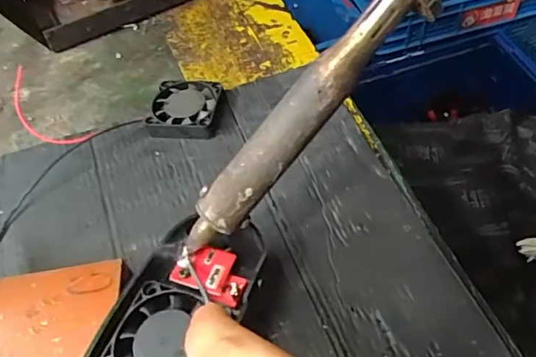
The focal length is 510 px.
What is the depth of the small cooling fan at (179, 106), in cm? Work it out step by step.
Opposite edges: (144, 120), (217, 120)
True size ~ 4.4 cm
Size in the image = 217 - 144 = 73 px
Distance from the camera = focal length * true size / size in the image = 510 * 4.4 / 73 = 30.7 cm
